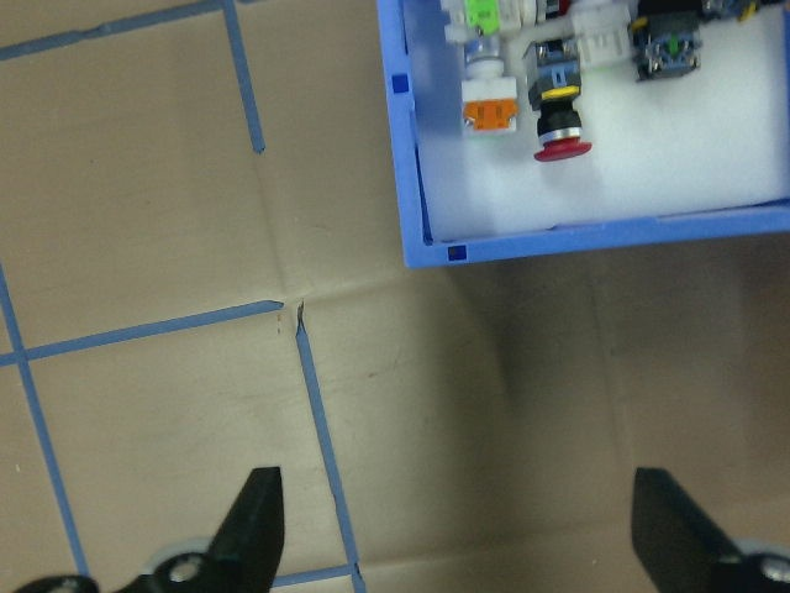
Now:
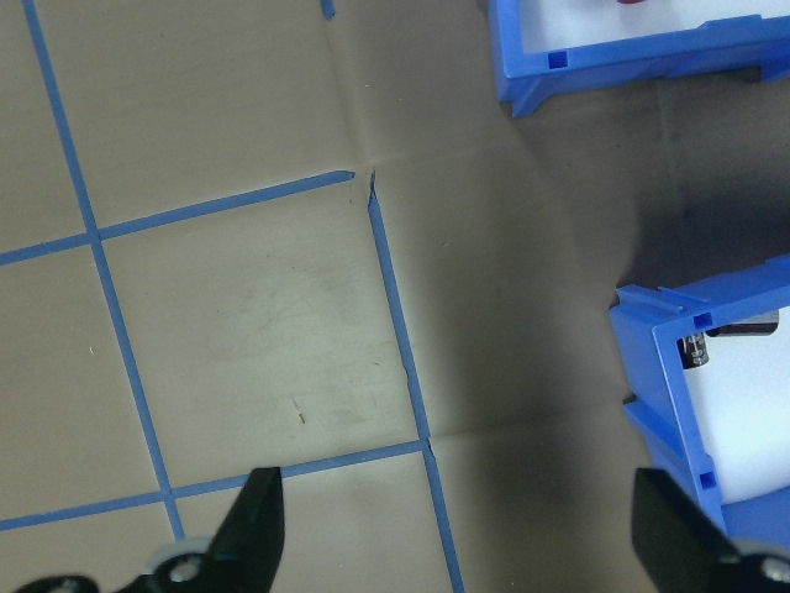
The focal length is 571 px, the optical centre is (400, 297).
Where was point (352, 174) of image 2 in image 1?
[280, 305]
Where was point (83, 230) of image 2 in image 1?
[10, 350]
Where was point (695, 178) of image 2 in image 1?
[620, 318]
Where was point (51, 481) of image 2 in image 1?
out of view
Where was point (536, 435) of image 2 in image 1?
[463, 563]
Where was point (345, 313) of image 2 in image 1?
[273, 439]
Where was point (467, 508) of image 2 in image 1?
out of view
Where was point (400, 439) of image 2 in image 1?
[329, 563]
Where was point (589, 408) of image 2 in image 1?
[515, 538]
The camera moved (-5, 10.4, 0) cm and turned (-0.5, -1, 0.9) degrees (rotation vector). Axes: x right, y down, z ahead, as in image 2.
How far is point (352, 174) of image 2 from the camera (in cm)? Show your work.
In image 1: (280, 305)
Lens distortion: small
With the camera's turn undone = (280, 305) rotated by (0.5, 1, -0.9) degrees = (290, 302)
Shift in y = 302 - 174 = 128 px
Pixels from centre = 302 - 297 = 5 px
Depth = (focal length × move down - pixels from centre × move ahead) / shift = (571 × 10.4 - 5 × 0) / 128 = (5938.4 - 0) / 128 = 5938.4 / 128 = 46.4 cm
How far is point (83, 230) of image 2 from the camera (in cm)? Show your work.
In image 1: (10, 350)
Lens distortion: small
With the camera's turn undone = (10, 350) rotated by (0.5, 1, -0.9) degrees = (26, 350)
Shift in y = 350 - 230 = 120 px
Pixels from centre = 350 - 297 = 53 px
Depth = (focal length × move down - pixels from centre × move ahead) / shift = (571 × 10.4 - 53 × 0) / 120 = (5938.4 - 0) / 120 = 5938.4 / 120 = 49.5 cm
